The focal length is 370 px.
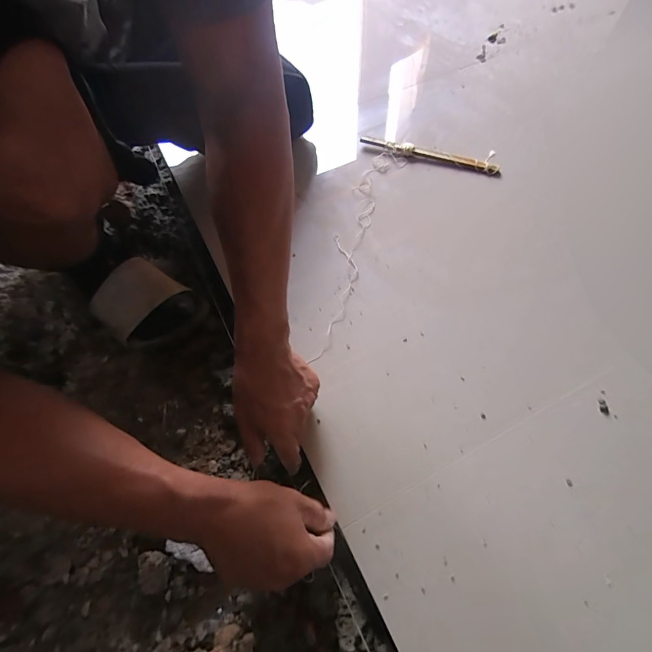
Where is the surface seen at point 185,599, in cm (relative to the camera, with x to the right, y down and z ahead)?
(-12.7, 24.7, 33.2)

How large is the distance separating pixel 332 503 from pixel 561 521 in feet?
0.686

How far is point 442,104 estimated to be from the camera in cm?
68.7

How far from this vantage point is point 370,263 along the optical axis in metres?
0.502

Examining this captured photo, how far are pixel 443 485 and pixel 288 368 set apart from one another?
189 mm

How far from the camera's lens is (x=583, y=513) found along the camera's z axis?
0.337 metres

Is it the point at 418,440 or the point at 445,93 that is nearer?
the point at 418,440

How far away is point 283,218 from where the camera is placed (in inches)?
12.65

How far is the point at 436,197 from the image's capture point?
1.849 feet

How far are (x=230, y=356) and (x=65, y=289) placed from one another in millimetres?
288

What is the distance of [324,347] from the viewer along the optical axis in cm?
44.0

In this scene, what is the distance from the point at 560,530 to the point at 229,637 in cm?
31.1

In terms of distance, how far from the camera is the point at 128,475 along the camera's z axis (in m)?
0.250

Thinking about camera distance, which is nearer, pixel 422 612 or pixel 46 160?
pixel 46 160

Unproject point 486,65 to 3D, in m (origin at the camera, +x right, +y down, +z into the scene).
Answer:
(0.319, -0.519, 0.729)

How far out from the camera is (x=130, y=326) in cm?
47.4

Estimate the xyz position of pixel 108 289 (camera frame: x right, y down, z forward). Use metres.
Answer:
(-0.277, -0.046, 0.467)

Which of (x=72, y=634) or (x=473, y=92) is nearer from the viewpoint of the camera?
(x=72, y=634)

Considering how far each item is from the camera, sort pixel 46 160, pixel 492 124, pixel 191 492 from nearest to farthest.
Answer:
pixel 46 160 → pixel 191 492 → pixel 492 124

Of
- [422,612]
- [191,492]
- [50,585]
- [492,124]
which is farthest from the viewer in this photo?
[492,124]

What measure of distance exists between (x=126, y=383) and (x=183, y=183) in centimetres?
34.0

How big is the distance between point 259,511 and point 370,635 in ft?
0.524

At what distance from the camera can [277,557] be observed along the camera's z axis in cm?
26.8
